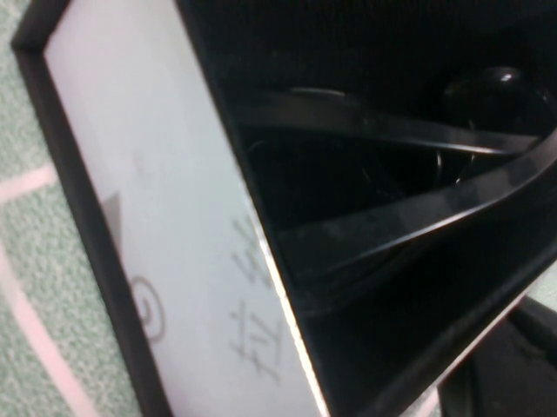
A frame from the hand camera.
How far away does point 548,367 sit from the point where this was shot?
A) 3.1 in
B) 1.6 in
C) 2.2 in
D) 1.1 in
A
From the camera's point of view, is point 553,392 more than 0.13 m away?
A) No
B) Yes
A
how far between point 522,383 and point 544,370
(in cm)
0.7 cm
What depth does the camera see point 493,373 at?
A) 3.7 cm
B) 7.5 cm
B
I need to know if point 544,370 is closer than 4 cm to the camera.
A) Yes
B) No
B
